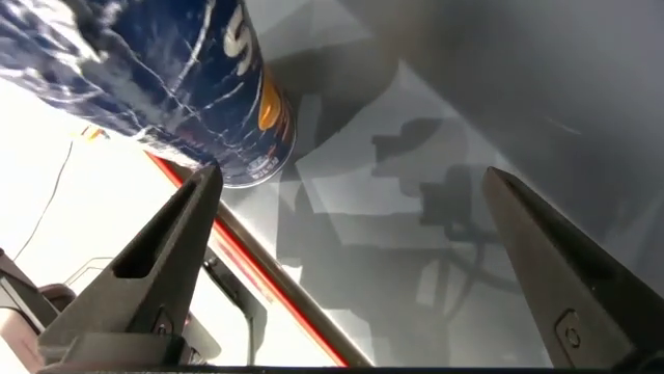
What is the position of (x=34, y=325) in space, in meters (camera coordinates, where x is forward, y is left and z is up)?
(0.303, 0.266, -0.125)

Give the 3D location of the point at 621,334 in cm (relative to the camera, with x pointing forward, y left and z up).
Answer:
(6.4, -5.7, -2.8)

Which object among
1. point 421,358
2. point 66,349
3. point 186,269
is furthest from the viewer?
point 421,358

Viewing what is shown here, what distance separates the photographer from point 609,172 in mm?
225

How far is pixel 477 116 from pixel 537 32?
7.9 cm

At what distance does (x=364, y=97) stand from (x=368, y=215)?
3.13 inches

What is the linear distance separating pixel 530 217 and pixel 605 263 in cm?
2.0

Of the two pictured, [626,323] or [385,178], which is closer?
[626,323]

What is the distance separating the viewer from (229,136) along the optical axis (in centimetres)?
12.7

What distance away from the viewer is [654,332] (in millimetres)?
64

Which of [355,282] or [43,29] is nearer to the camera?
[43,29]

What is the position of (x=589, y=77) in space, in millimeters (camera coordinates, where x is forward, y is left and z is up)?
(234, -185, 78)

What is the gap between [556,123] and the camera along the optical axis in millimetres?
228

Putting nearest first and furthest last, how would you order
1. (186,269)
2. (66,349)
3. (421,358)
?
1. (66,349)
2. (186,269)
3. (421,358)

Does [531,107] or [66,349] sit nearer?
[66,349]

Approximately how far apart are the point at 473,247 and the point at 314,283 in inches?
4.09

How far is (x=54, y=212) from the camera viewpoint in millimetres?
1089

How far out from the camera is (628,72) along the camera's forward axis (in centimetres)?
23.7

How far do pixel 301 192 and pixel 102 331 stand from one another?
0.156 m

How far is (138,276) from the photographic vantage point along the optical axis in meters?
0.080

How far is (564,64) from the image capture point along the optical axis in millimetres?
234

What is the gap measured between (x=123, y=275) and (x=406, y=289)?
0.169 meters

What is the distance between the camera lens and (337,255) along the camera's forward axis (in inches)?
8.30
